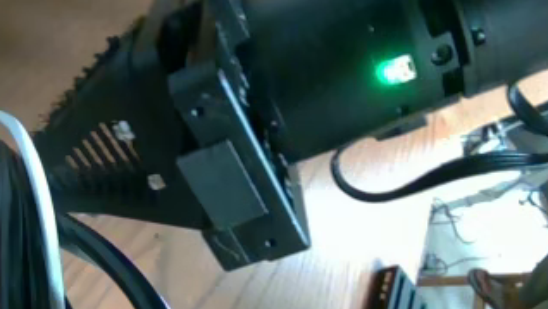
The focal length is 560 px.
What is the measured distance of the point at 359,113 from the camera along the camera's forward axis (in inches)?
6.54

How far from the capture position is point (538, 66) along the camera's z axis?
0.166 m

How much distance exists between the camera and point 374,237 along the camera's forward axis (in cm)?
58.0

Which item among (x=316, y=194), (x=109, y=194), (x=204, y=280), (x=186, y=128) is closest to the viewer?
(x=186, y=128)

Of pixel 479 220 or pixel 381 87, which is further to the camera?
pixel 479 220

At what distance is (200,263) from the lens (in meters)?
0.378

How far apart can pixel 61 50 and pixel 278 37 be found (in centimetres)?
23.3

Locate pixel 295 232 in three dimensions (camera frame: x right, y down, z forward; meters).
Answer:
(0.005, 0.021, 0.156)

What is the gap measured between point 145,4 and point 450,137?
22.06 inches

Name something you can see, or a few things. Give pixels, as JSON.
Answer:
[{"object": "white cord", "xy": [47, 225]}]

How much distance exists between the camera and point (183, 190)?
0.171m

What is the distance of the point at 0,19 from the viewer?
12.56 inches

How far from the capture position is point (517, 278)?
215.4 centimetres

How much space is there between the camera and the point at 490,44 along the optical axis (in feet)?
0.521

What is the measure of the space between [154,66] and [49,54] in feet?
0.712

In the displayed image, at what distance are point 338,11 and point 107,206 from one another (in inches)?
3.76

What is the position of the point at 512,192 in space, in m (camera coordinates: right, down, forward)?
(1.194, 0.201, 3.034)

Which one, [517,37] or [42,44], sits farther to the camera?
[42,44]
